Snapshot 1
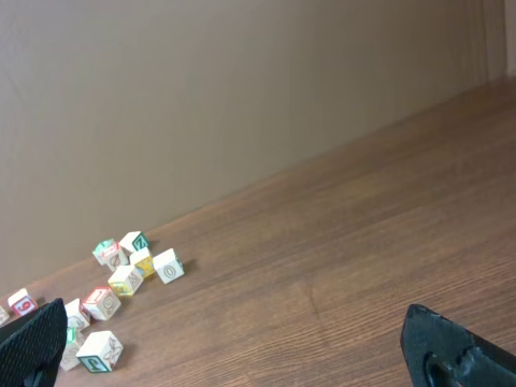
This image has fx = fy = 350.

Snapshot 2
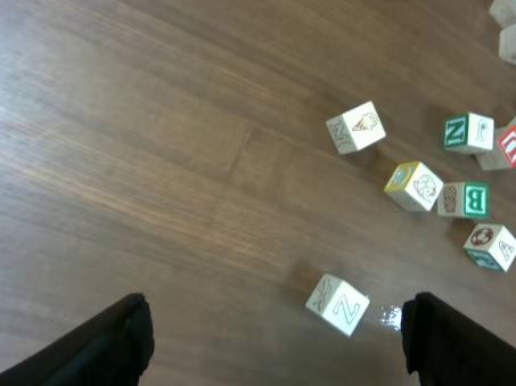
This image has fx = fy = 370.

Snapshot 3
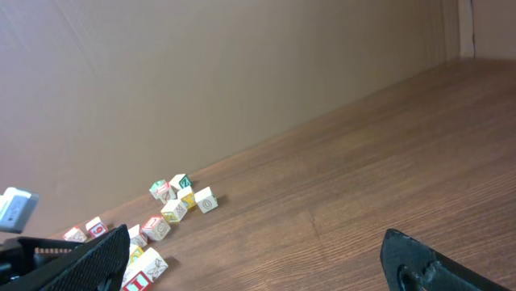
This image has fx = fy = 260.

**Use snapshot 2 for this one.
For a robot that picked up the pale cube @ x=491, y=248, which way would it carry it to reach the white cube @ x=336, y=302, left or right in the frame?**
left

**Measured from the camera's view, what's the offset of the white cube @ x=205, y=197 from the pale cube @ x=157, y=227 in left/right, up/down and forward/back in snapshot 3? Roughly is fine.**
right by 8 centimetres, then up by 5 centimetres, then forward by 1 centimetre

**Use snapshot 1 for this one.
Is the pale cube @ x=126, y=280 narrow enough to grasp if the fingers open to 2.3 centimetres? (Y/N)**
N

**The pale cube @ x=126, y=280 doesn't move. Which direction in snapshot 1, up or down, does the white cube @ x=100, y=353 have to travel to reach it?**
up

